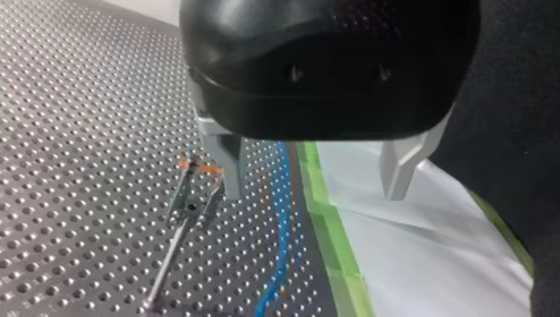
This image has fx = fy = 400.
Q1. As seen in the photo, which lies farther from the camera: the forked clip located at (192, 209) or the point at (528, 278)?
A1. The point at (528, 278)

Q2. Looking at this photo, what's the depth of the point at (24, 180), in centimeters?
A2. 39.5 centimeters

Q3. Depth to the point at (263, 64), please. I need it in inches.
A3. 3.1 inches

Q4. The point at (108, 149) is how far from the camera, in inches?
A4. 18.7 inches

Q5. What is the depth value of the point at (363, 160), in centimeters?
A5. 74.6 centimeters

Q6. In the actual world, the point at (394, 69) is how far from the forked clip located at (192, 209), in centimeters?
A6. 23.5 centimeters

